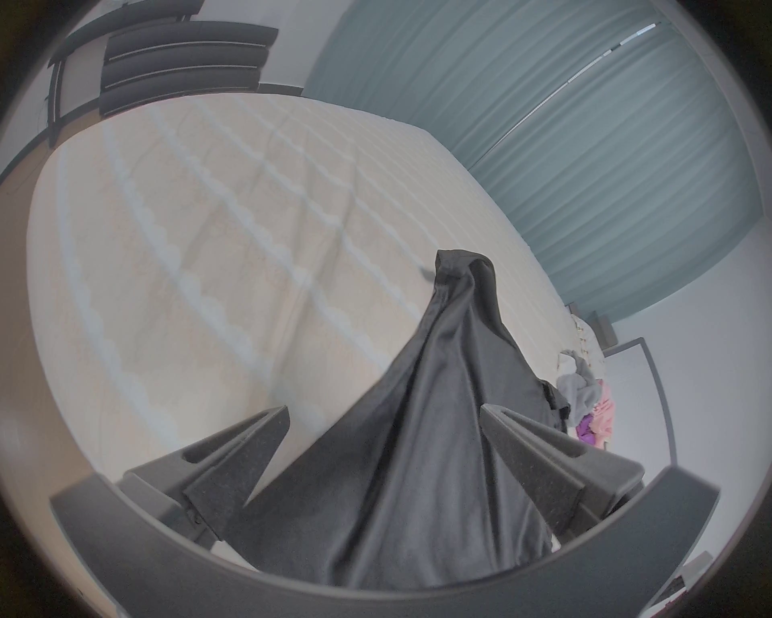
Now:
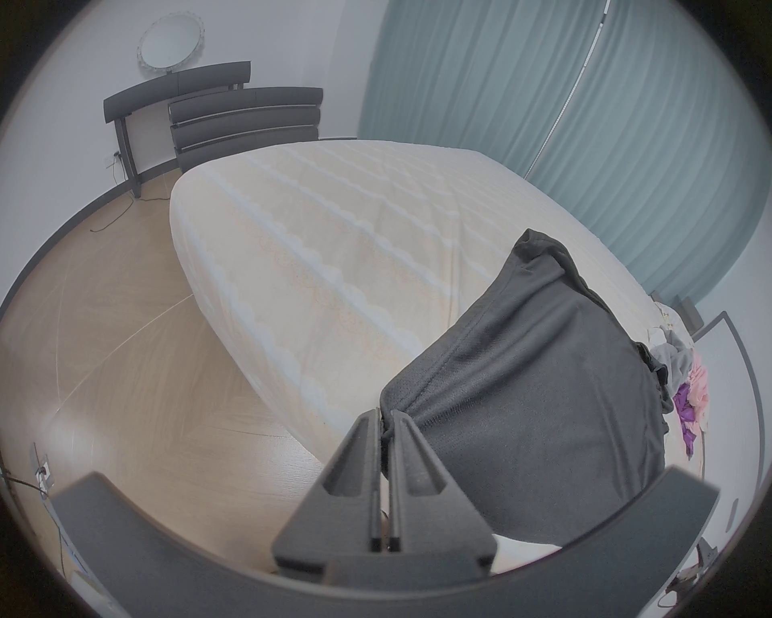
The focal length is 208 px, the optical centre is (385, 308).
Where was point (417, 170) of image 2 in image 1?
[319, 144]
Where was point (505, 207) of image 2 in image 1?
[425, 207]
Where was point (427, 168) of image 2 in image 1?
[337, 142]
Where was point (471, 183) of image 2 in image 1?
[392, 168]
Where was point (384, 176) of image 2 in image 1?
[259, 153]
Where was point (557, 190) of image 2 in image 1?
[499, 189]
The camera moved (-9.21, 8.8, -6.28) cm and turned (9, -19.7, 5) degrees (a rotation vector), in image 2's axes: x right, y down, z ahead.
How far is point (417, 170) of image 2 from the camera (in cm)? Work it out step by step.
In image 1: (319, 144)
Lens distortion: too large to triangulate
Estimated depth ≈ 40.6 cm
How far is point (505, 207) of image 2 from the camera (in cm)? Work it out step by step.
In image 1: (425, 207)
Lens distortion: too large to triangulate
Estimated depth ≈ 42.0 cm
